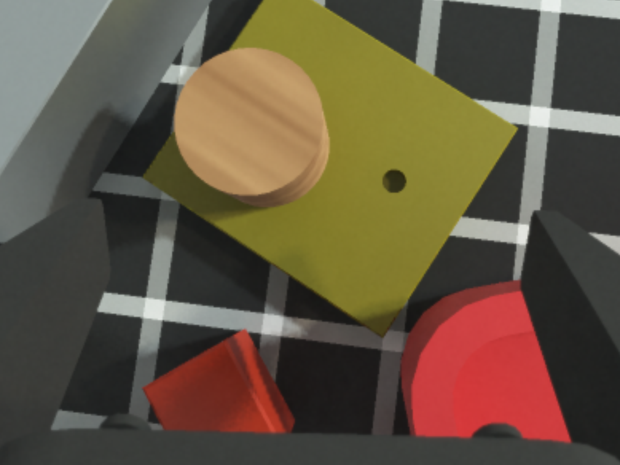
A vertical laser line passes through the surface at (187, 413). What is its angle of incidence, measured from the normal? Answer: 0 deg
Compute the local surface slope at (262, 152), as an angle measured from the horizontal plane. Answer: 0 deg
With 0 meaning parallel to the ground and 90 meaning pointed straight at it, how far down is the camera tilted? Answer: 86 deg
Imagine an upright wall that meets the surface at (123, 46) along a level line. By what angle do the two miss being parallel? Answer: 0 deg
